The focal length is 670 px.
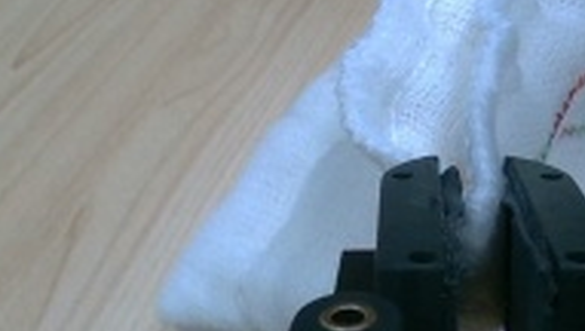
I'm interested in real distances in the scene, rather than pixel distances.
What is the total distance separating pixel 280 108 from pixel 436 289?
0.531ft

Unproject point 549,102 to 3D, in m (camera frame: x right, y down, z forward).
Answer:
(0.043, -0.011, 0.108)

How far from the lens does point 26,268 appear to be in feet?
0.698

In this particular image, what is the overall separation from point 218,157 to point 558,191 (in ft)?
0.485

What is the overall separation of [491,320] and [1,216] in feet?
0.582

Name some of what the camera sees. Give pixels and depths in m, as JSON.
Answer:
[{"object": "cloth", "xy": [451, 96], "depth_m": 0.103}]

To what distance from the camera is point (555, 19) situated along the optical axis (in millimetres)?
115

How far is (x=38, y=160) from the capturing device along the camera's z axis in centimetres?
23.7

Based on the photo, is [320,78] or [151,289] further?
[320,78]

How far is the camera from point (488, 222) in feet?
0.306

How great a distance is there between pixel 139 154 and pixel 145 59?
0.043m

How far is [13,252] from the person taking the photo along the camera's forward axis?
217 mm

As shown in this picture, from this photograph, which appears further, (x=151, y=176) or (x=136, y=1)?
(x=136, y=1)

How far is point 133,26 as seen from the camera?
26.9cm

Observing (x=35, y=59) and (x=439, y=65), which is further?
(x=35, y=59)

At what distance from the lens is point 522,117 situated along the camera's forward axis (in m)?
0.105

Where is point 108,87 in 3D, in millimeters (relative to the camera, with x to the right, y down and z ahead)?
(-62, -26, 252)

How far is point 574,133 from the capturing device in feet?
0.651
